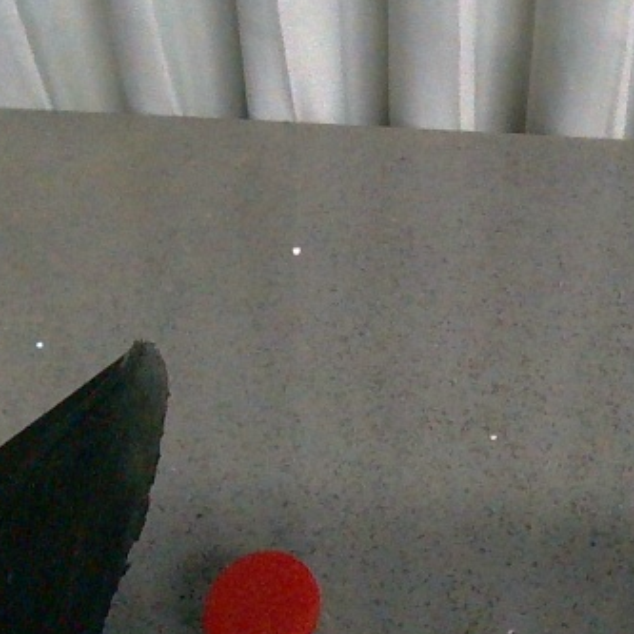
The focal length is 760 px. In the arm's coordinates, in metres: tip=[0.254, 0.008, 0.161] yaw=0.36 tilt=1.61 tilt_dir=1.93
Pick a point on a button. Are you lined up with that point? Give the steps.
Button: at (263, 608)
Spot straight below the gripper: below the picture
Error right in the picture ≈ -0.048 m
Error up in the picture ≈ 0.074 m
Picture right, in the arm's axes = (cos(yaw), sin(yaw)) = (cos(0.36), sin(0.36)) = (0.936, 0.352)
Picture up, in the arm's axes = (-sin(yaw), cos(yaw)) = (-0.352, 0.936)
Move = error right × picture right + error up × picture up = -0.048 × (0.936, 0.352) + 0.074 × (-0.352, 0.936) = (-0.071, 0.052) m
Goal = tip + move = (0.254, 0.008) + (-0.071, 0.052) = (0.183, 0.060) m
Distance to move = √((-0.071)² + 0.052²) = 0.088 m
Lined up (within 0.02 m)? 0.088 ≥ 0.02, so no
